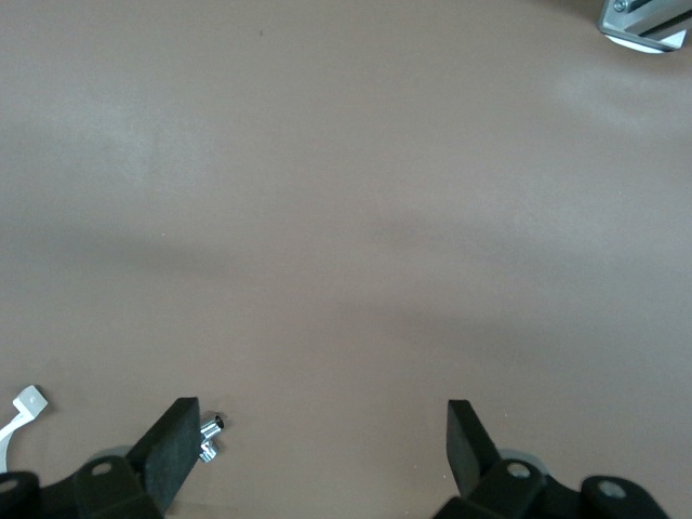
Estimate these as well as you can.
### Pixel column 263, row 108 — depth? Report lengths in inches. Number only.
15.0

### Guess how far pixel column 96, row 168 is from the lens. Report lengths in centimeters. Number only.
38.0

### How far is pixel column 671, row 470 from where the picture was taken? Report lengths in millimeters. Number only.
479

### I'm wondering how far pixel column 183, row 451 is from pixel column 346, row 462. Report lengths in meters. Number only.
0.352

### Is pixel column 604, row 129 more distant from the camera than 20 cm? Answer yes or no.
yes

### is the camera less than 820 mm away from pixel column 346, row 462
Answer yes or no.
yes

